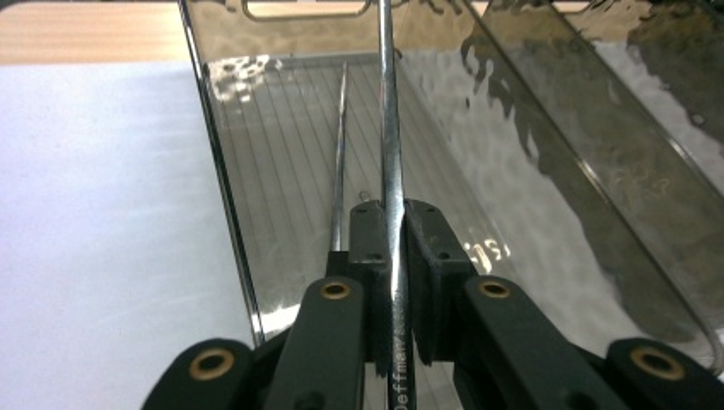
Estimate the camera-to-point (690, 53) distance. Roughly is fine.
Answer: roughly 295 millimeters
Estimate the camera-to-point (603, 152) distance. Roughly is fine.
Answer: roughly 218 millimeters
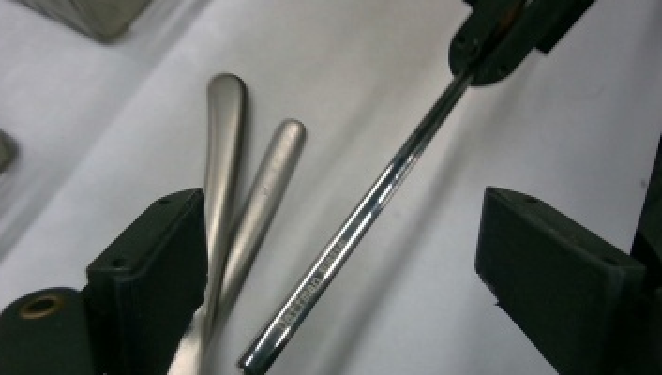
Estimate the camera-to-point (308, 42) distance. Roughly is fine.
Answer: roughly 198 millimeters
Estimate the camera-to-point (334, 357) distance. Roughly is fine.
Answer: roughly 147 millimeters
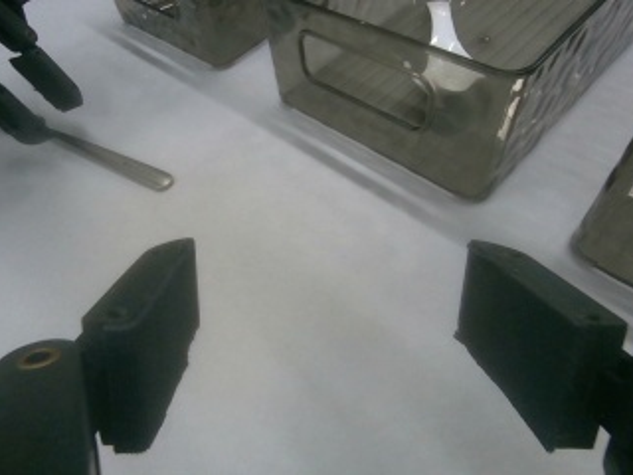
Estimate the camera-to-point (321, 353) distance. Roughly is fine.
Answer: roughly 186 millimeters
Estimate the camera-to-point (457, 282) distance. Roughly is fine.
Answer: roughly 201 millimeters
